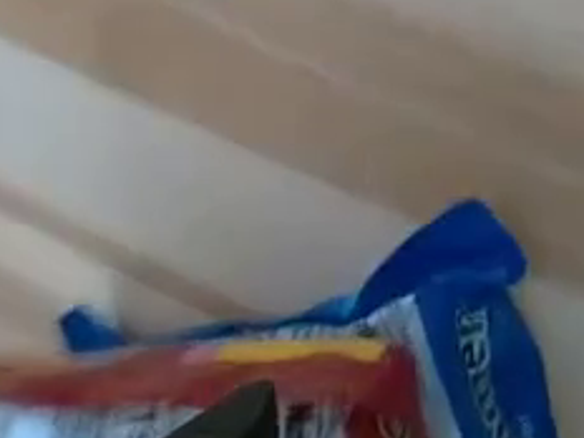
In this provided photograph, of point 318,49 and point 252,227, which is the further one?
point 252,227

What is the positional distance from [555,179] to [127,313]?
12.0cm

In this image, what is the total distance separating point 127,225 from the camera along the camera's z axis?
20.7cm

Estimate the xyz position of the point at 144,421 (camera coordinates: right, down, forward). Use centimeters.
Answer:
(-2.6, 3.6, 14.5)

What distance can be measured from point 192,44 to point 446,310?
0.255 feet

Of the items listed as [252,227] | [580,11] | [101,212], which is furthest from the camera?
[101,212]

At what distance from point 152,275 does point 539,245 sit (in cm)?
9.9

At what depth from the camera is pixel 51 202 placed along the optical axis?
8.52 inches

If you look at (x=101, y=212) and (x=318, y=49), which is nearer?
(x=318, y=49)

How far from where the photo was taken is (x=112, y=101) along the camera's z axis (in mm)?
193

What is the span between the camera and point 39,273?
23.1 cm

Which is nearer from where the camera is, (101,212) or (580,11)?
(580,11)

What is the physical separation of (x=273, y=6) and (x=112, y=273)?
0.288 ft

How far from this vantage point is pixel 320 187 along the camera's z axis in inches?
6.93

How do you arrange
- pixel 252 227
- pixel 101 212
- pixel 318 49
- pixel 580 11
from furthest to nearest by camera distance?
pixel 101 212
pixel 252 227
pixel 318 49
pixel 580 11

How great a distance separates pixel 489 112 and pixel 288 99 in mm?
42

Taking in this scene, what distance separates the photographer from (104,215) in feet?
0.69

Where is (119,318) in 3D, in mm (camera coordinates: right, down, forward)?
(-46, 27, 223)

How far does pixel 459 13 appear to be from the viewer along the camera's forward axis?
14.8cm

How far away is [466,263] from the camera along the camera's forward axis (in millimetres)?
156

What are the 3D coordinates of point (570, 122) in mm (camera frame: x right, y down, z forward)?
(50, -17, 145)

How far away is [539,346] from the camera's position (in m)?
0.17

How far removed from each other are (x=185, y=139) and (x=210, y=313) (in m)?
0.04
